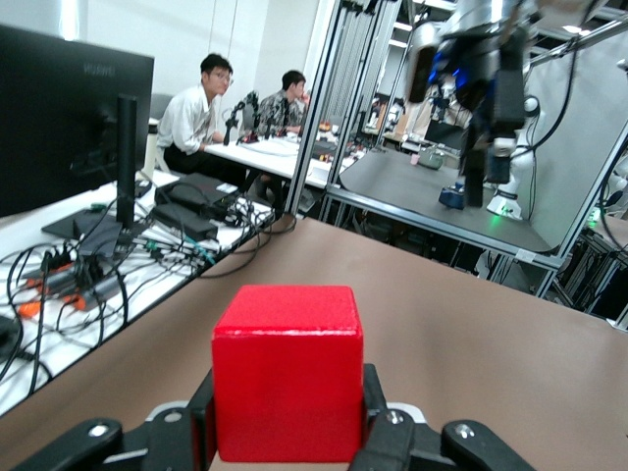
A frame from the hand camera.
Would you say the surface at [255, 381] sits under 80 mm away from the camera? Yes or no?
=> No.
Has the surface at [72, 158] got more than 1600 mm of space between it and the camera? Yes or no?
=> No.
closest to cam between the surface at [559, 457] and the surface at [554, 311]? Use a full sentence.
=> In the depth comparison of the surface at [559, 457] and the surface at [554, 311], the closer one is the surface at [559, 457].
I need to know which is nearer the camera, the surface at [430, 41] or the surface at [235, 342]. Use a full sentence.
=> Between the surface at [430, 41] and the surface at [235, 342], the one that comes first in depth is the surface at [235, 342].
